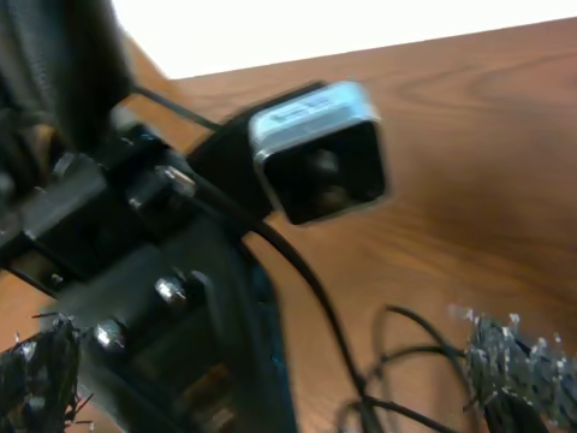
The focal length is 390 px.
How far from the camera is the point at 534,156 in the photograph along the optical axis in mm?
384

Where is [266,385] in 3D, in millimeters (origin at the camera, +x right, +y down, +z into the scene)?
(-6, 43, 99)

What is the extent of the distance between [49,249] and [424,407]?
30.6 centimetres

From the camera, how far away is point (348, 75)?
0.618m

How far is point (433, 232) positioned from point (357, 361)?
0.476ft

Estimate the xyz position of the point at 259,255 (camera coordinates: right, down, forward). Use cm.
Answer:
(-3.8, 5.0, 49.8)

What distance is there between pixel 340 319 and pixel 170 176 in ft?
1.041

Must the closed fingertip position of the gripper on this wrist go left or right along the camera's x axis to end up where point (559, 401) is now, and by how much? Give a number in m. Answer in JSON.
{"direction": "right", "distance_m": 0.050}

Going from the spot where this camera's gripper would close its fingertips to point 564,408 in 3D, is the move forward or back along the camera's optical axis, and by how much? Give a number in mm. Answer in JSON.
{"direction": "back", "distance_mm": 29}

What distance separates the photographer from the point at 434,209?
16.02 inches

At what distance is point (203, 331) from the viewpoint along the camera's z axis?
0.111 metres

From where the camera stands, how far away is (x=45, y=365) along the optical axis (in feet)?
0.261

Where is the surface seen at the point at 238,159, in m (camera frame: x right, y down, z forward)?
(-0.020, -0.023, 0.154)

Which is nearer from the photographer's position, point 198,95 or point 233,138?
point 233,138

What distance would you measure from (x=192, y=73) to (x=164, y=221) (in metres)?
0.938

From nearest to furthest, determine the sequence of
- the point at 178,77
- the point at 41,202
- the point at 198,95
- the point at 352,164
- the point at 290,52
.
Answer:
the point at 41,202, the point at 352,164, the point at 290,52, the point at 198,95, the point at 178,77

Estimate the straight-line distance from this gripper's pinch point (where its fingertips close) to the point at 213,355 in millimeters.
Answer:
22

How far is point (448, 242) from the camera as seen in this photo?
1.248 feet

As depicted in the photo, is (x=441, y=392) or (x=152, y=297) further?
(x=441, y=392)

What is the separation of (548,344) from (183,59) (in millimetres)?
902

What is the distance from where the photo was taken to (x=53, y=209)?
10.4cm

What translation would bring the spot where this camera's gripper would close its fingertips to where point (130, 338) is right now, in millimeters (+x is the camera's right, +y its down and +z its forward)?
(-38, -1, 11)

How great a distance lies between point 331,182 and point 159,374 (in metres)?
0.082

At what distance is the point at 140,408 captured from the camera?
0.331 ft

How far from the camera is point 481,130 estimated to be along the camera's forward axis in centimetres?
43.2

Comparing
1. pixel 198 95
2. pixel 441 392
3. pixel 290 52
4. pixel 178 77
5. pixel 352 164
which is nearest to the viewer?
pixel 352 164

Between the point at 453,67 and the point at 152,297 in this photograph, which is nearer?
the point at 152,297
